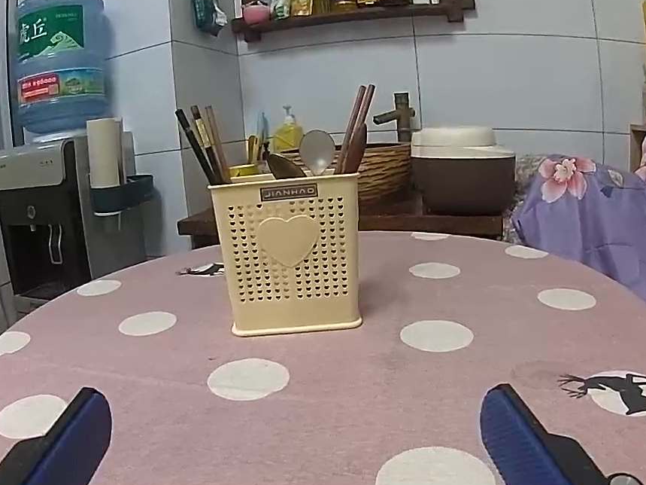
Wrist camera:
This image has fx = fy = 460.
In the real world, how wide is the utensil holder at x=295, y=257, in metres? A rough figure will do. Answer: 0.13 m.
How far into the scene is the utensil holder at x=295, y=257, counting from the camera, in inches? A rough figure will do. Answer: 17 in.
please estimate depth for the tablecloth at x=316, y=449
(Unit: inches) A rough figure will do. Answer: 11 in.
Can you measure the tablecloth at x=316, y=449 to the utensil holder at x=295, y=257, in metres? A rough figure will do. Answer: 0.20 m.
